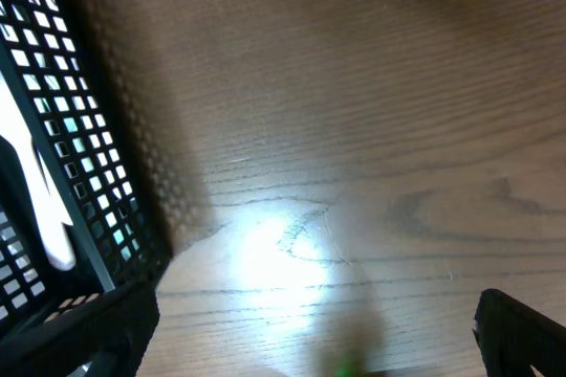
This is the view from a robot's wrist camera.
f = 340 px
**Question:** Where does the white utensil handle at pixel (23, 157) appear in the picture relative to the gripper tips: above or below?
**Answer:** Above.

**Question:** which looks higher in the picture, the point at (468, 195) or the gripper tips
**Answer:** The point at (468, 195).

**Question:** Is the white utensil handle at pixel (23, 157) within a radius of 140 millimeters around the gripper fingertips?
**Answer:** No.

